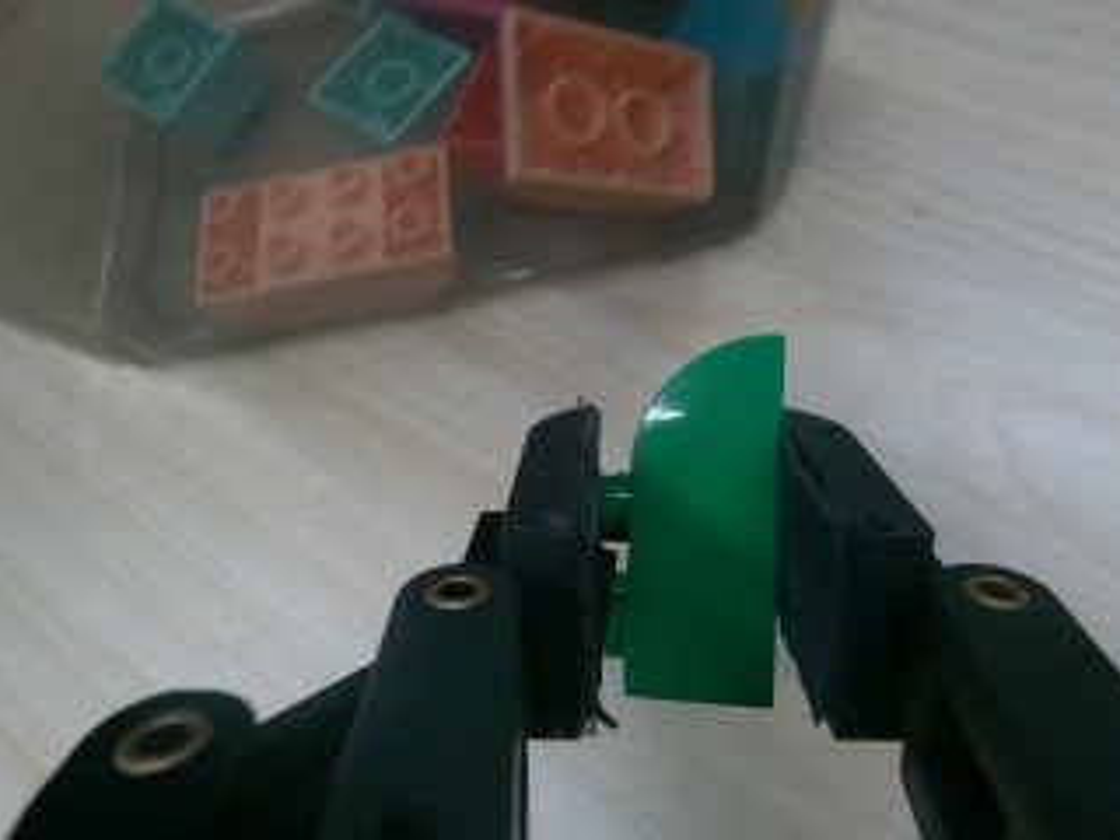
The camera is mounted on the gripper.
- Could a parallel gripper set to 0.6 inches close around the orange brick at x=327, y=239?
- nope
- Check the length of the orange brick at x=327, y=239. Tell me briefly.
- I make the orange brick at x=327, y=239 about 2.4 inches.
- camera to the orange brick at x=327, y=239 distance pls
Tell me briefly.
- It's 7.0 inches away.
